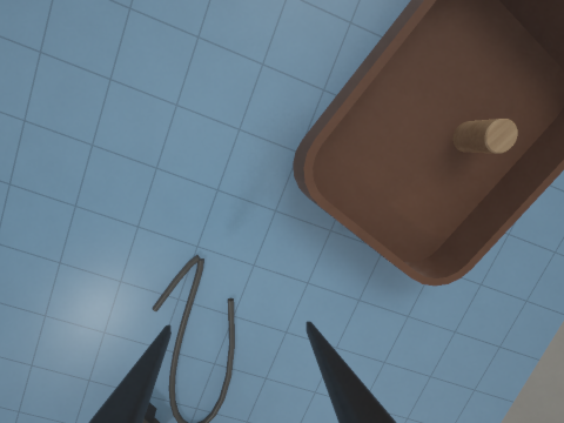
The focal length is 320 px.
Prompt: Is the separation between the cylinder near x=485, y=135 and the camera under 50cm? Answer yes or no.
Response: Yes.

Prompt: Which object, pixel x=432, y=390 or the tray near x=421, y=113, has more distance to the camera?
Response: Pixel x=432, y=390.

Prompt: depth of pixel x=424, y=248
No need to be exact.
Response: 24cm.

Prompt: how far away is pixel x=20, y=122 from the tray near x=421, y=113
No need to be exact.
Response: 26cm.

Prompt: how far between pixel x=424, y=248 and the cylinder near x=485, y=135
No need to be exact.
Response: 8cm.

